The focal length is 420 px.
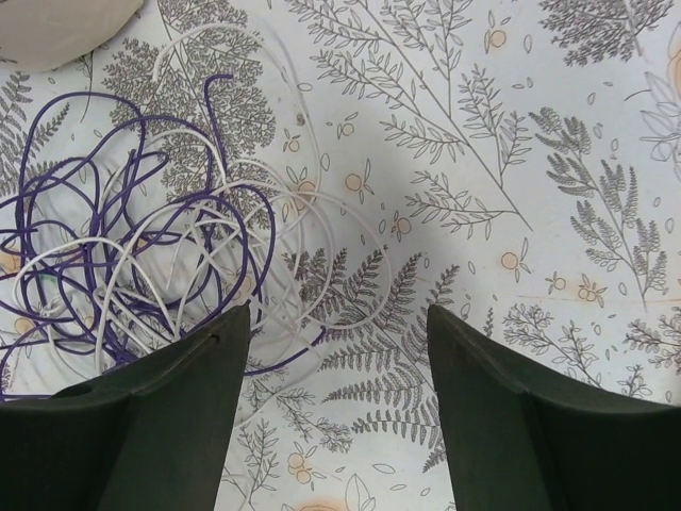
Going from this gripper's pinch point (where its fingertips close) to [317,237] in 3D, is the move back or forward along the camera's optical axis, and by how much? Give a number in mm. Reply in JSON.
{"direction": "forward", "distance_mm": 69}

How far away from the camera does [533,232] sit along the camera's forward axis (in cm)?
20.8

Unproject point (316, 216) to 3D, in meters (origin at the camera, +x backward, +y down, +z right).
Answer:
(-0.217, -0.023, -0.013)

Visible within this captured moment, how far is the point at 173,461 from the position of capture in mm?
83

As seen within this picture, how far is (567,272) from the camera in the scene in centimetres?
20.8

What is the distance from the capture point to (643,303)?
0.21m

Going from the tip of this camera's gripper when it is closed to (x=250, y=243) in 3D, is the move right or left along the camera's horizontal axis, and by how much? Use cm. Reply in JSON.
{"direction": "left", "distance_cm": 4.7}

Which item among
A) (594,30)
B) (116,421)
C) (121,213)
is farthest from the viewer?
(121,213)

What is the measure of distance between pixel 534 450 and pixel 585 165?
179 millimetres

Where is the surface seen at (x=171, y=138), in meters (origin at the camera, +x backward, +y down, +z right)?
(-0.220, -0.064, -0.089)

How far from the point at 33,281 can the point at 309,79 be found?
0.19m

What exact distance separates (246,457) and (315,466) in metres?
0.04

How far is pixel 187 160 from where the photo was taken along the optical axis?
0.22 metres

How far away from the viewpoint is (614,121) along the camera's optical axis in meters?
0.20

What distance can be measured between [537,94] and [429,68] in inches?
2.11

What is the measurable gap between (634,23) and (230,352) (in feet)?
0.75

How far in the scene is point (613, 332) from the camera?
210mm

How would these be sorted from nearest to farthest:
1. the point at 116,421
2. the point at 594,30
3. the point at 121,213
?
1. the point at 116,421
2. the point at 594,30
3. the point at 121,213

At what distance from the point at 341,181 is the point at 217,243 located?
0.242 feet

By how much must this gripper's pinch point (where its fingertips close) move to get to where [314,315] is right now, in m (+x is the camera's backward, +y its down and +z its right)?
(-0.075, 0.010, -0.013)

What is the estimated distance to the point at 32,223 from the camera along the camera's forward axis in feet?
0.77

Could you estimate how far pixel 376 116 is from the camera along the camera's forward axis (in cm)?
20.8

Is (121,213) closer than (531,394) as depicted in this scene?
No

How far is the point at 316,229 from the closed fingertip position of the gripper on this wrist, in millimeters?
78

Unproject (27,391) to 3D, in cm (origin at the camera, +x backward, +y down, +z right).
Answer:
(-24.7, 7.8, -18.8)

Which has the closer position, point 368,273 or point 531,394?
point 531,394
